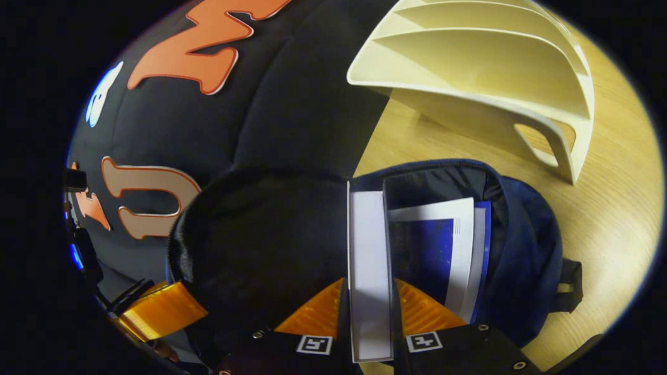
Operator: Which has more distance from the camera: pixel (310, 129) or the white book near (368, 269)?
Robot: Pixel (310, 129) is the farther one.
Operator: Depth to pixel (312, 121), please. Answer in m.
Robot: 0.425 meters or so.
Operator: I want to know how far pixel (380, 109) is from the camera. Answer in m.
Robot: It's about 0.465 meters away.
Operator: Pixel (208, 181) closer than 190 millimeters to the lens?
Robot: No
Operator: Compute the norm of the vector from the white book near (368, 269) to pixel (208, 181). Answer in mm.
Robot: 416 millimeters
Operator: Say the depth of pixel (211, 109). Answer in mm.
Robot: Its depth is about 323 millimeters.
